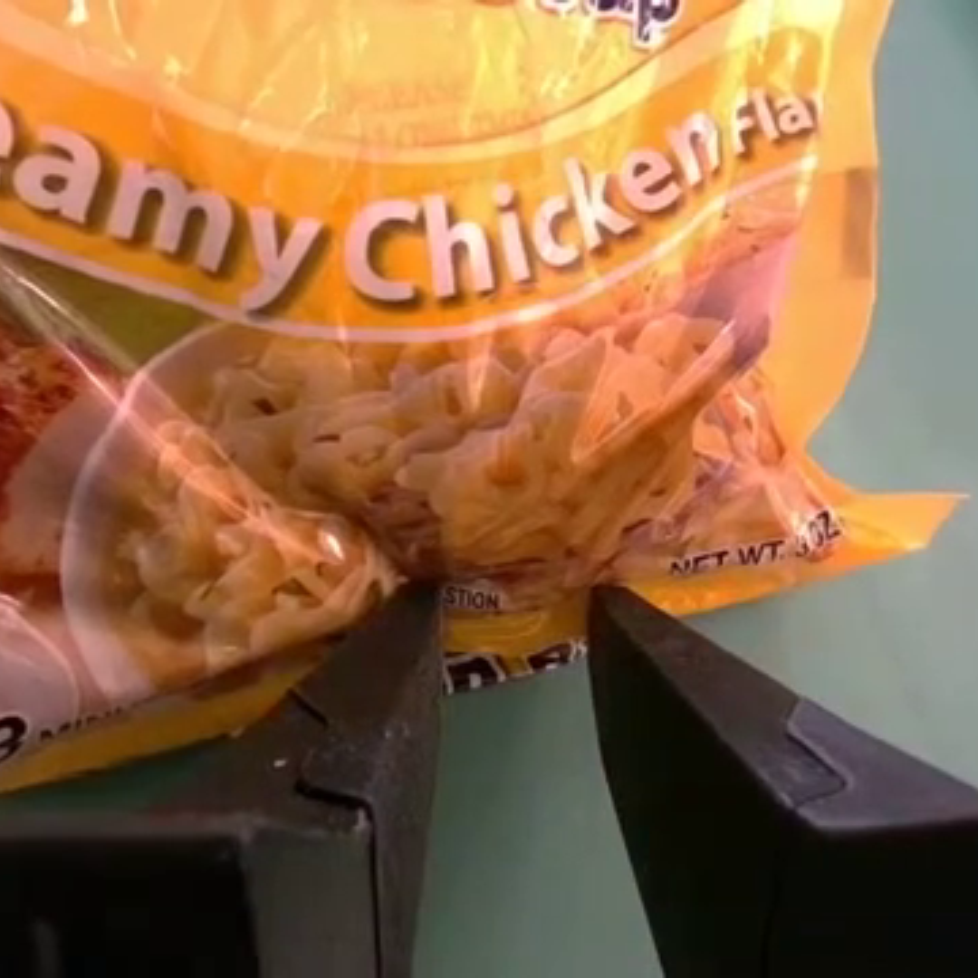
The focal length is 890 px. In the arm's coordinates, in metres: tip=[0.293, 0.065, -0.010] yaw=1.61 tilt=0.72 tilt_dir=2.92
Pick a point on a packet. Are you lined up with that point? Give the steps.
Packet: at (245, 308)
Where the gripper would land if it went straight down: (537, 641)
Error right in the picture ≈ -0.038 m
Error up in the picture ≈ 0.029 m
Picture right, in the arm's axes = (cos(yaw), sin(yaw)) = (cos(1.61), sin(1.61)) = (-0.039, 0.999)
Picture up, in the arm's axes = (-sin(yaw), cos(yaw)) = (-0.999, -0.039)
Move = error right × picture right + error up × picture up = -0.038 × (-0.039, 0.999) + 0.029 × (-0.999, -0.039) = (-0.027, -0.039) m
New position = tip + move = (0.293, 0.065) + (-0.027, -0.039) = (0.266, 0.026) m
Length of the move = √((-0.027)² + (-0.039)²) = 0.047 m
Lined up (within 0.02 m)? 0.047 ≥ 0.02, so no
